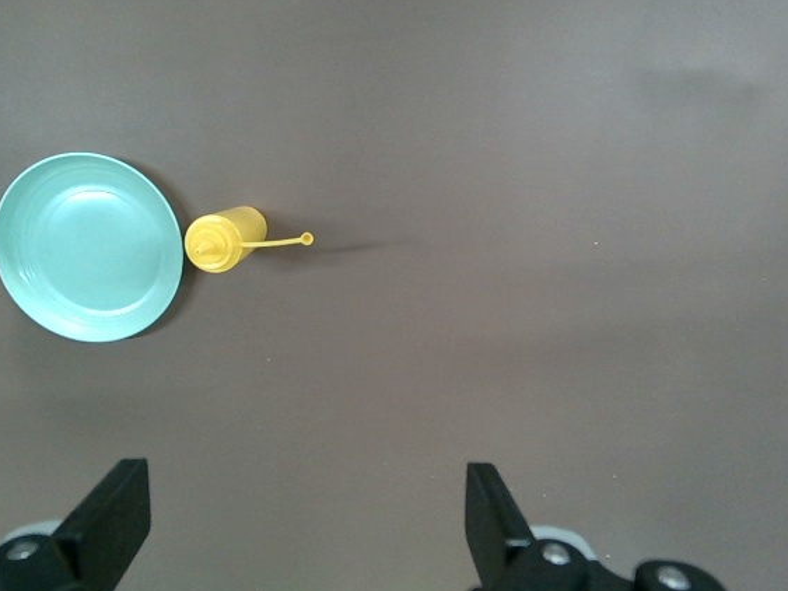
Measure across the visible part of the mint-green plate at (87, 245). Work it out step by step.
Actual size ≈ 19.8 cm
Edges: (88, 153), (88, 341)
Size in the image = 341 - 153 = 188 px
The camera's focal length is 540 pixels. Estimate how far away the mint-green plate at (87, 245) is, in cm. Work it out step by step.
Distance = focal length × actual size / size in the image = 540 × 19.8 / 188 = 56.9 cm
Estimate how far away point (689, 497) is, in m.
0.639
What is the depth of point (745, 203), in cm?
57.4
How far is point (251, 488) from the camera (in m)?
0.638
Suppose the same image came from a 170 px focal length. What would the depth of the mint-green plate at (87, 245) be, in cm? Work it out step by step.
Distance = focal length × actual size / size in the image = 170 × 19.8 / 188 = 17.9 cm
